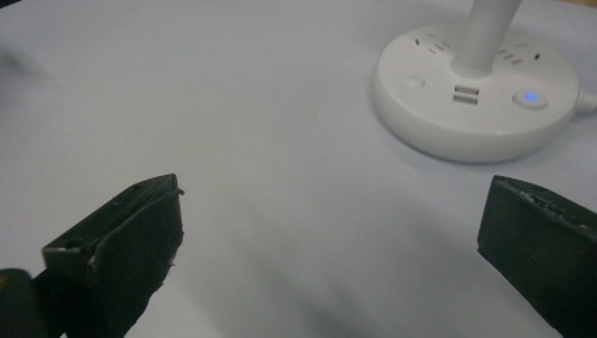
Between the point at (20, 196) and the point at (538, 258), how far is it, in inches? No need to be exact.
The straight-line distance between the point at (538, 258) and the point at (20, 196) is 11 inches.

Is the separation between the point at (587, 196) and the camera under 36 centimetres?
Yes.

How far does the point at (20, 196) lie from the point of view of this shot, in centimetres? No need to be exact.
Along the camera's viewing axis, the point at (20, 196) is 21 centimetres out.

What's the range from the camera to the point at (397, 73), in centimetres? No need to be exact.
From the lens, the point at (397, 73) is about 20 centimetres away.

